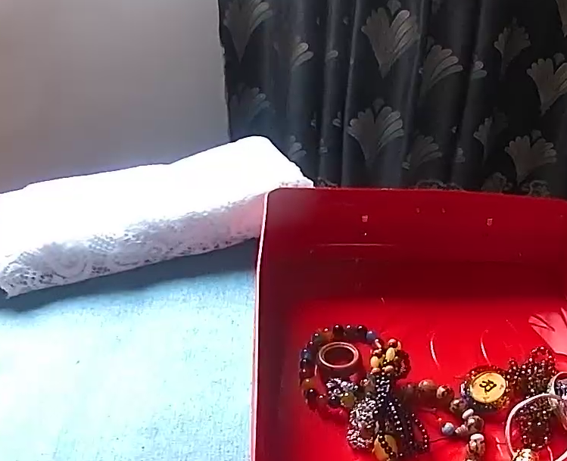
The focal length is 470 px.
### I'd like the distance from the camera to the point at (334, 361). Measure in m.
Depth: 0.288m.

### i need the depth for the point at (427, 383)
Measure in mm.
About 259mm from the camera.

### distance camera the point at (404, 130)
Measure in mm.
Roughly 865mm from the viewpoint.

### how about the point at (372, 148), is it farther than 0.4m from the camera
yes

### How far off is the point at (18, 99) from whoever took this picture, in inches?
About 38.7in from the camera.

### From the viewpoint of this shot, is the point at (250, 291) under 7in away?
no

